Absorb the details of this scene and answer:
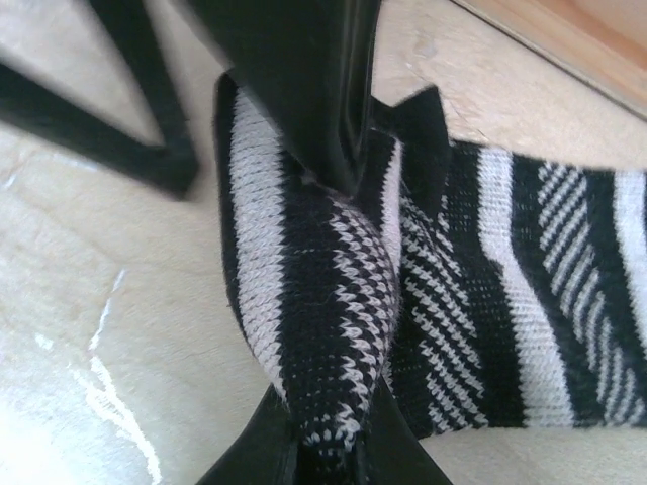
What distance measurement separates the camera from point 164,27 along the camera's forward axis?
0.475 ft

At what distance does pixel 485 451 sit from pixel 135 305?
0.10 meters

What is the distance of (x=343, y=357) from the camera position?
7.0 cm

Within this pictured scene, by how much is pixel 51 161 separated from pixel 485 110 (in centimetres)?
14.9

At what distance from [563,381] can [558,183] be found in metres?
0.06

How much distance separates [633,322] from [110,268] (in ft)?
0.51

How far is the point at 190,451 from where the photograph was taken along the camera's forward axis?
9.8 cm

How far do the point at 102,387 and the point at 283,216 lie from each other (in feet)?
0.22

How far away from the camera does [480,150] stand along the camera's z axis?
131 mm

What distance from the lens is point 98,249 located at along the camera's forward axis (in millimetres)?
113

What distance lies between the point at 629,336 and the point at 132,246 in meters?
0.15

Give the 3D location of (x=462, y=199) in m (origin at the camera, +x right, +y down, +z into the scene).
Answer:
(0.044, -0.013, 0.123)

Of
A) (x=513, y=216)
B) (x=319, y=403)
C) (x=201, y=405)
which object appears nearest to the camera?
(x=319, y=403)

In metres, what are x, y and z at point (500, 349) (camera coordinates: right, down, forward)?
(0.048, 0.029, 0.106)

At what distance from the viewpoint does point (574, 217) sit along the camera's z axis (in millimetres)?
127

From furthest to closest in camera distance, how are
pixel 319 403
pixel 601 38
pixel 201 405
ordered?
pixel 601 38 > pixel 201 405 > pixel 319 403

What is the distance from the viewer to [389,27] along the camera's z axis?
158 millimetres

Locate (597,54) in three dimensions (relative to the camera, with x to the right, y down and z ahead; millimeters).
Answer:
(104, -70, 148)

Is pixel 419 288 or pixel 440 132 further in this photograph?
pixel 440 132

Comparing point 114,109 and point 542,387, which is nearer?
point 542,387

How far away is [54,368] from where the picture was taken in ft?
0.33

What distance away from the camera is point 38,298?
4.19 inches

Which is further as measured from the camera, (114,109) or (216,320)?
(114,109)
